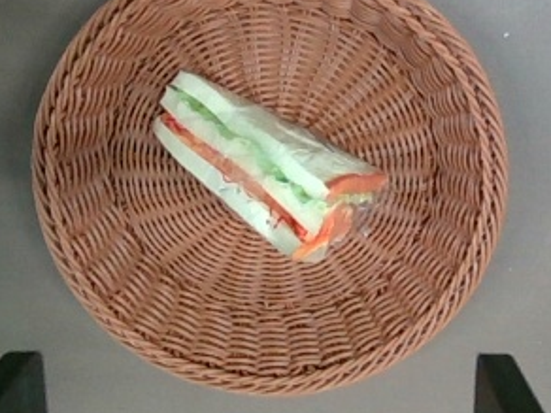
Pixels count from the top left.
Operator: Which is closer: the point at (429, 385), the point at (499, 66)? Answer in a sentence.
Robot: That would be the point at (499, 66).
Operator: what is distance of the point at (306, 131) to the camera
Tell me briefly.
Robot: Depth: 0.458 m.
Operator: Are the camera and the point at (306, 44) less than 0.6 m apart?
Robot: Yes
Operator: From the camera, how far is the point at (512, 89)? Answer in a sentence.
Robot: It's about 0.478 m away.
